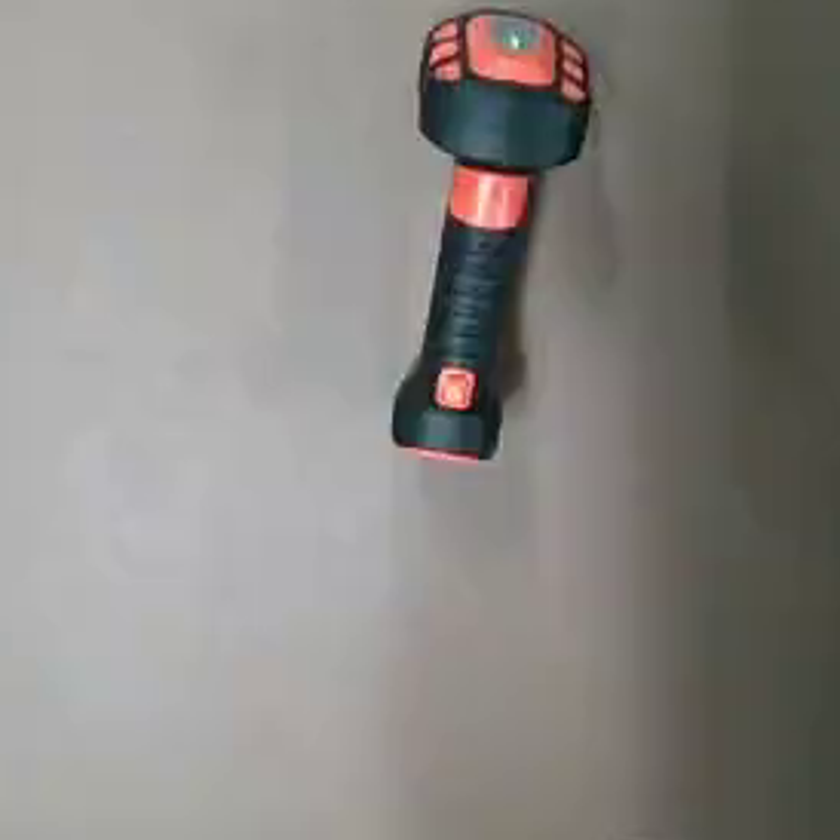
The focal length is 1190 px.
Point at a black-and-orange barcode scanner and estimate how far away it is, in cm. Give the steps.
Location: (476, 231)
Edges: (479, 458), (511, 14)
Size in pixels = √((511 - 479)² + (458 - 14)²) = 445 px
Actual size ≈ 18.4 cm
Depth = focal length × actual size / size in pixels = 1190 × 18.4 / 445 = 49.2 cm
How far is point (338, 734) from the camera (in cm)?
63.0
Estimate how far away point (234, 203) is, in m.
0.569
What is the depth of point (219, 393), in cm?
59.1
